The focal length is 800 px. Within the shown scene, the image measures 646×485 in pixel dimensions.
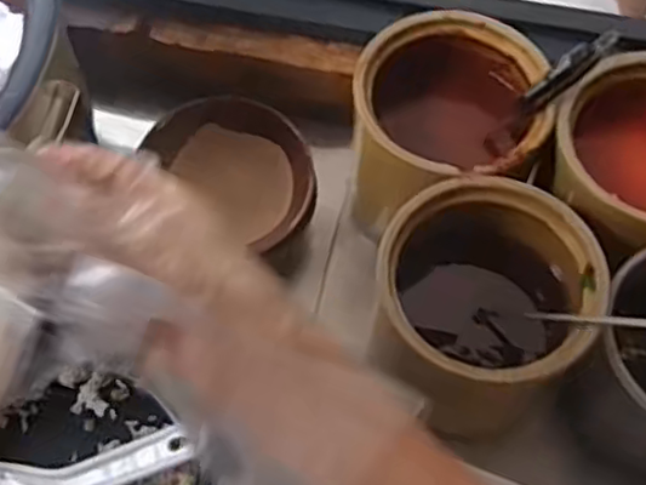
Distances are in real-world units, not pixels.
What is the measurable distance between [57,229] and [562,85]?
43.4 cm

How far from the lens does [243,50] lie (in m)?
0.819

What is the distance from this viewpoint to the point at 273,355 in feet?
1.058

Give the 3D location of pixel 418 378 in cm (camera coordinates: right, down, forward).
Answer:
(8.1, 11.6, 68.2)

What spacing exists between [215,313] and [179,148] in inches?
18.94

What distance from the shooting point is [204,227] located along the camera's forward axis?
1.130 ft

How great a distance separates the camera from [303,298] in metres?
0.762

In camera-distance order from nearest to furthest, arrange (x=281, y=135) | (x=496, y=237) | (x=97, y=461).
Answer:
(x=97, y=461) < (x=496, y=237) < (x=281, y=135)

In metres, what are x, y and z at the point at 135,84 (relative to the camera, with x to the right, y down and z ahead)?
(-0.198, -0.167, 0.837)

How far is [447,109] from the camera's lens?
807mm

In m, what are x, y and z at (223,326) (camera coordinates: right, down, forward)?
(-0.040, 0.034, 0.321)

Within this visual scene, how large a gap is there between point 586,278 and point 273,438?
344mm

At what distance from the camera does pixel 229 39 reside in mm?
831

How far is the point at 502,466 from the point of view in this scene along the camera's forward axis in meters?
0.754

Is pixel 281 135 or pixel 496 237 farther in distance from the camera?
pixel 281 135

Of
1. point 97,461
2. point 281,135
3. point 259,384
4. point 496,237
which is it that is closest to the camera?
point 259,384

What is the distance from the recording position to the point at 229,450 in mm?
324

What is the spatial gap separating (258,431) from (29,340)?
9.6 cm

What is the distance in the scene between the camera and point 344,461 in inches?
12.51

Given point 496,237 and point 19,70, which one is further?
point 496,237

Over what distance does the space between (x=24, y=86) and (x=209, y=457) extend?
0.359 meters

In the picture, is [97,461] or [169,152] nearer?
[97,461]

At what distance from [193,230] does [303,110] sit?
69.5 cm
